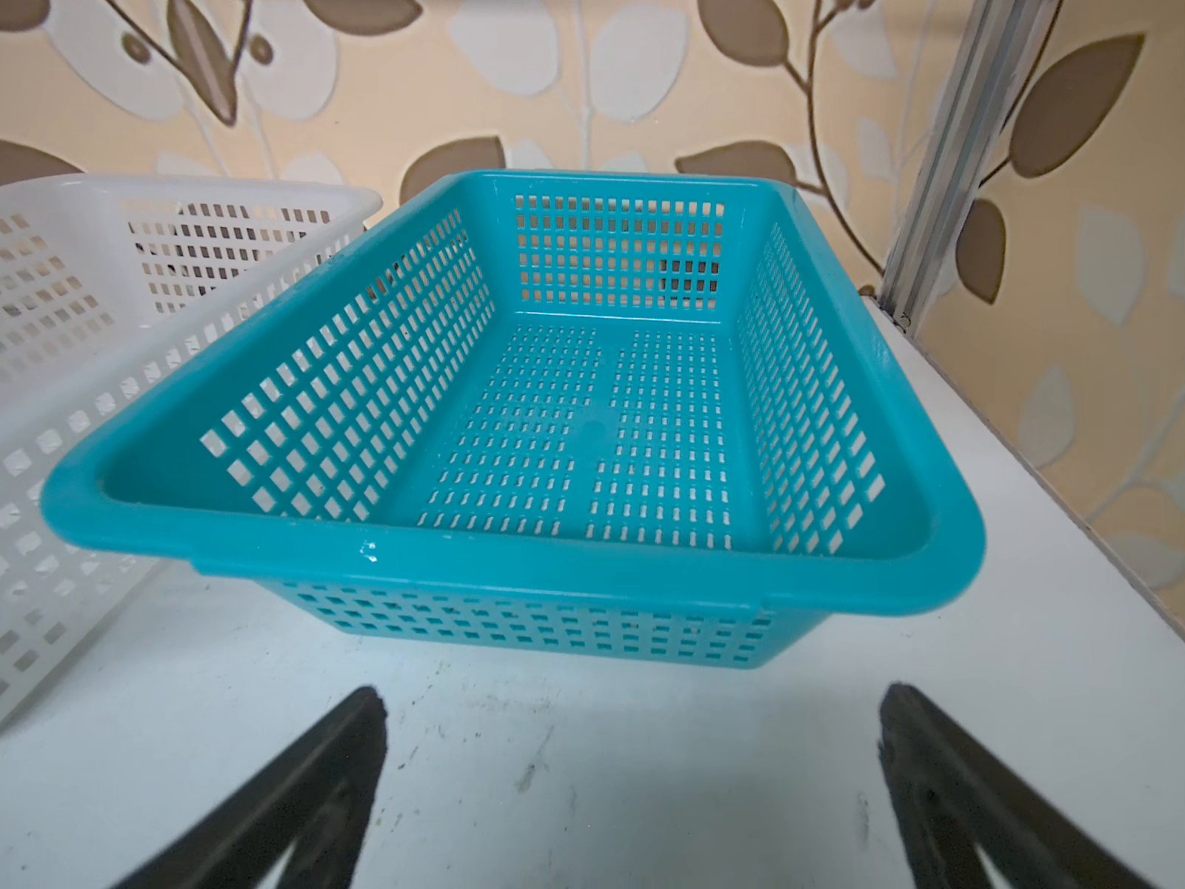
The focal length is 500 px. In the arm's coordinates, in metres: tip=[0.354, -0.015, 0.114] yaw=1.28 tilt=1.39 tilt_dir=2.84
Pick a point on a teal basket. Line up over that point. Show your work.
Teal basket: at (521, 558)
Spot straight below the gripper: (619, 884)
Offset right in the picture ≈ -0.026 m
Offset up in the picture ≈ 0.035 m
Picture right, in the arm's axes = (cos(yaw), sin(yaw)) = (cos(1.28), sin(1.28)) = (0.287, 0.958)
Picture up, in the arm's axes = (-sin(yaw), cos(yaw)) = (-0.958, 0.287)
Move = offset right * picture right + offset up * picture up = -0.026 * (0.287, 0.958) + 0.035 * (-0.958, 0.287) = (-0.041, -0.015) m
Target = tip + move = (0.354, -0.015) + (-0.041, -0.015) = (0.313, -0.030) m
Distance to move = sqrt((-0.041)^2 + (-0.015)^2) = 0.044 m
Lined up before the move (within 0.02 m)? 0.044 >= 0.02, so no
